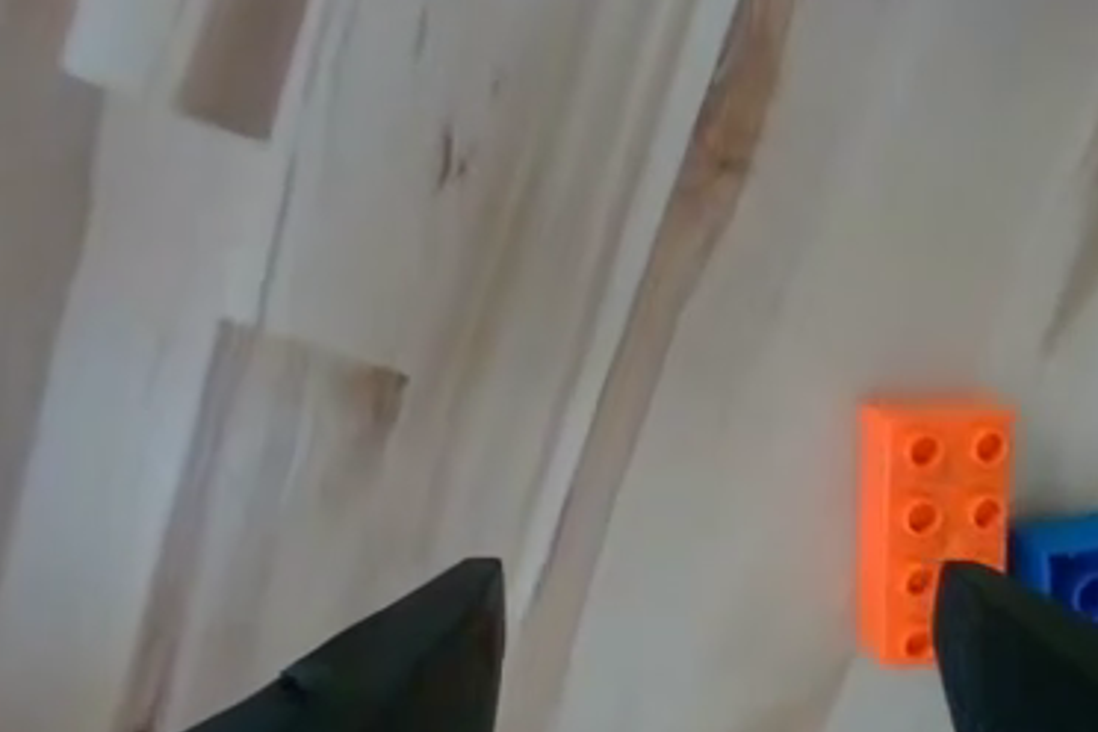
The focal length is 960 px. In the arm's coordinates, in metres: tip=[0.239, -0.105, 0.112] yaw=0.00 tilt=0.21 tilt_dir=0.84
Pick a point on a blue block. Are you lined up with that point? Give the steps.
Blue block: pixel (1087, 556)
Where the gripper would land: (618, 421)
Offset right in the picture ≈ 0.116 m
Offset up in the picture ≈ -0.034 m
Picture right, in the arm's axes = (cos(yaw), sin(yaw)) = (cos(0.00), sin(0.00)) = (1.000, 0.000)
Picture up, in the arm's axes = (-sin(yaw), cos(yaw)) = (0.000, 1.000)
Move = offset right × picture right + offset up × picture up = 0.116 × (1.000, 0.000) + (-0.034) × (0.000, 1.000) = (0.116, -0.034) m
New position = tip + move = (0.239, -0.105) + (0.116, -0.034) = (0.355, -0.139) m
Length of the move = √(0.116² + (-0.034)²) = 0.121 m
Lined up (within 0.02 m)? 0.121 ≥ 0.02, so no
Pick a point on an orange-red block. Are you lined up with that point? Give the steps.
Orange-red block: pixel (934, 444)
Where the gripper would land: (618, 421)
Offset right in the picture ≈ 0.072 m
Offset up in the picture ≈ -0.003 m
Picture right, in the arm's axes = (cos(yaw), sin(yaw)) = (cos(0.00), sin(0.00)) = (1.000, 0.000)
Picture up, in the arm's axes = (-sin(yaw), cos(yaw)) = (0.000, 1.000)
Move = offset right × picture right + offset up × picture up = 0.072 × (1.000, 0.000) + (-0.003) × (0.000, 1.000) = (0.072, -0.003) m
New position = tip + move = (0.239, -0.105) + (0.072, -0.003) = (0.311, -0.108) m
Length of the move = √(0.072² + (-0.003)²) = 0.072 m
Lined up (within 0.02 m)? 0.072 ≥ 0.02, so no
